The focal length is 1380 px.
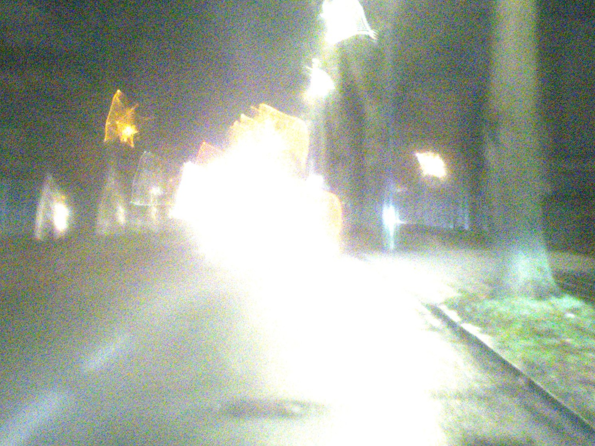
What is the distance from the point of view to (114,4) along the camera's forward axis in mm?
41478

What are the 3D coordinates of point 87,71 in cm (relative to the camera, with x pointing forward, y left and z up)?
(4469, 681, 489)

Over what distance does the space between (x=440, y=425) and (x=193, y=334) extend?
6048 mm

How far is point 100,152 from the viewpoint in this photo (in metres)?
44.4

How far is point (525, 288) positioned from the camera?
14881mm

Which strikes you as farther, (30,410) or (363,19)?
(363,19)

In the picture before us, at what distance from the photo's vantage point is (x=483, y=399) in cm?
1004

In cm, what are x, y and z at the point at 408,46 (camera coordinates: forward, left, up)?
(4013, -323, 511)

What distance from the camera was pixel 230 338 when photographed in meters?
14.0

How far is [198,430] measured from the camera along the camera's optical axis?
343 inches

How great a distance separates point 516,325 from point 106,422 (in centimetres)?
592

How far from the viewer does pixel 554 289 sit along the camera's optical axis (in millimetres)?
14975

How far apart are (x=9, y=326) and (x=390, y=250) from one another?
20.0 metres

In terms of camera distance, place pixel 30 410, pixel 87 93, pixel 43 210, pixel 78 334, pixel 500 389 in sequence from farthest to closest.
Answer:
pixel 43 210, pixel 87 93, pixel 78 334, pixel 500 389, pixel 30 410

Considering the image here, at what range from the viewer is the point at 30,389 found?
1046 cm

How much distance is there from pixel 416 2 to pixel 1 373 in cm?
3007

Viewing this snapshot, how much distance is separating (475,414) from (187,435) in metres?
2.18

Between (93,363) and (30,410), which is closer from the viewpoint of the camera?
(30,410)

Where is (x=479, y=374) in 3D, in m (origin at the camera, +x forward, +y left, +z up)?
(11.66, -1.54, -1.27)

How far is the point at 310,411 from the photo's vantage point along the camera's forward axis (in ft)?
31.0

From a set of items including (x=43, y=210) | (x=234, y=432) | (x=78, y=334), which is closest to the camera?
(x=234, y=432)

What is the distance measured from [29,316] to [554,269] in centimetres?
662

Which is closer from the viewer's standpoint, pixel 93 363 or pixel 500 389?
pixel 500 389
